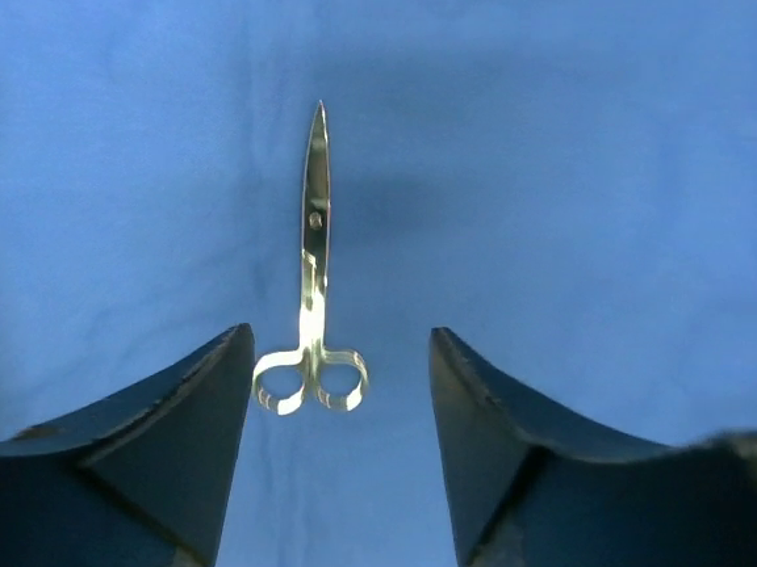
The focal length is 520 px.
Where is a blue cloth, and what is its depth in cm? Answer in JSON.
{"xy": [556, 125], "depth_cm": 22.8}
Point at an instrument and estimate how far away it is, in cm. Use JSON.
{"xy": [312, 356], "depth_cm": 24.4}
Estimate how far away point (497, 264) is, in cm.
24.3
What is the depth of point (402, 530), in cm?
28.2
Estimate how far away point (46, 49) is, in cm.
19.3
